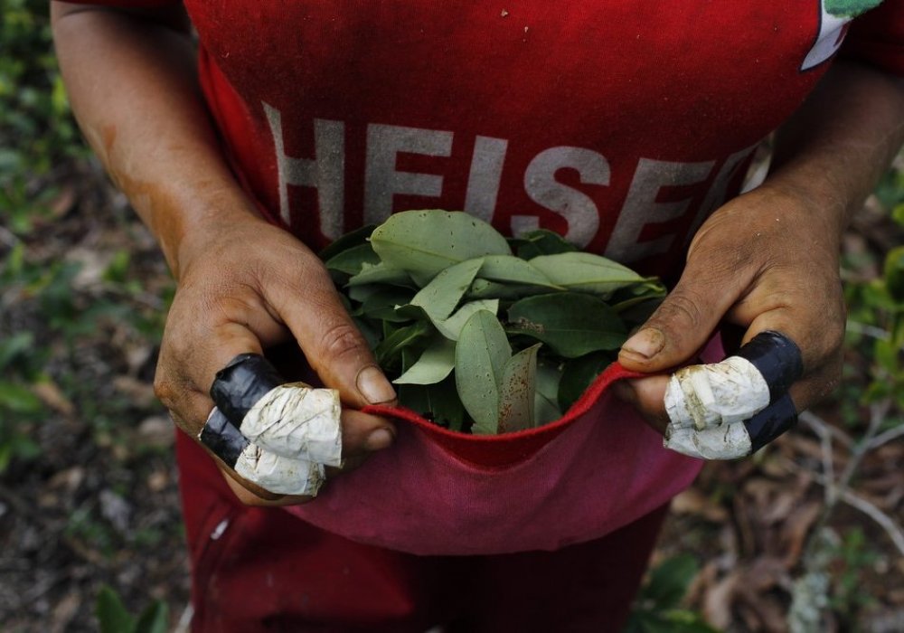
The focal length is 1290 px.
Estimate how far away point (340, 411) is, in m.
0.55
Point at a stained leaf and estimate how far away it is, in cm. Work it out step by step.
Location: (434, 240)
Edge pixels: (371, 242), (504, 239)
Apparent size = √((504 − 371)² + (242 − 239)²) = 133 px
True size ≈ 6.5 cm
Distance = focal length × true size / apparent size = 1290 × 6.5 / 133 = 63.0 cm
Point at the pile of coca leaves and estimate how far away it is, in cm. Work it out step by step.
Location: (486, 316)
Edge pixels: (337, 286), (619, 343)
Apparent size = √((619 − 337)² + (343 − 286)²) = 288 px
True size ≈ 14.0 cm
Distance = focal length × true size / apparent size = 1290 × 14.0 / 288 = 62.7 cm
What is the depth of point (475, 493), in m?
0.58
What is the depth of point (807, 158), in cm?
68.2
